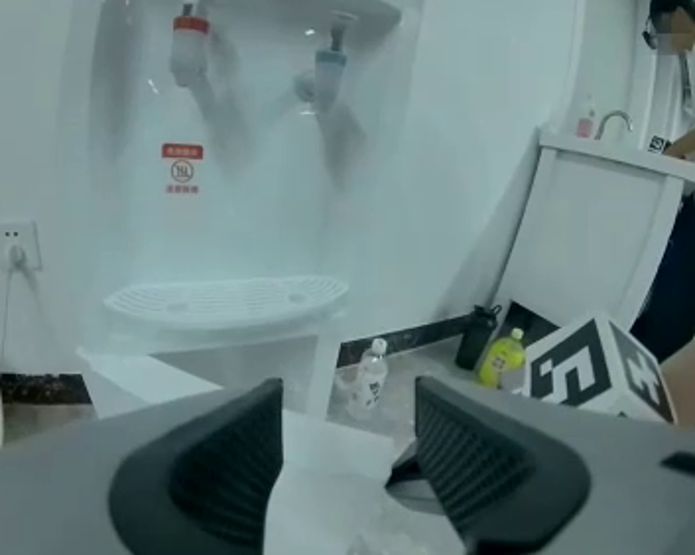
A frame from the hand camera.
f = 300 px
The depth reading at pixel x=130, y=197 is 212mm.
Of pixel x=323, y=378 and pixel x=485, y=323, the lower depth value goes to pixel x=323, y=378.
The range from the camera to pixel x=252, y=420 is 99mm.
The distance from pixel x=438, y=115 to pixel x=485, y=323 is 617mm.
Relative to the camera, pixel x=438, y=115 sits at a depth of 620mm.
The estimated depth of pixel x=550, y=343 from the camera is 171mm.
